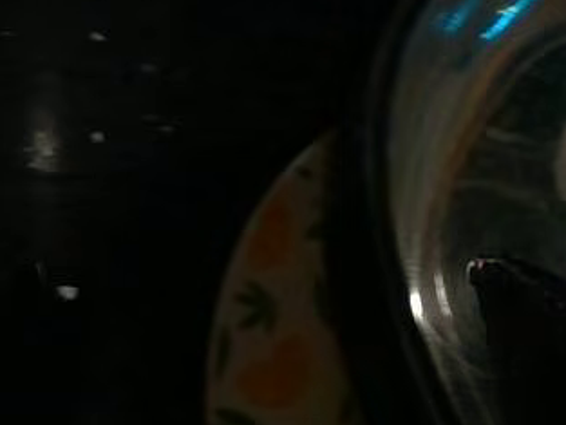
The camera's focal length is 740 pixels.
### Is the distance from the camera to the spot at (x=366, y=207) greater than the distance to the spot at (x=436, y=136)?
nope

### The spot at (x=143, y=131) closer than 50 cm to the lens?
yep

### How far is the spot at (x=476, y=277) from where the picture was taken? Tell me briefly.
Around 11 cm.

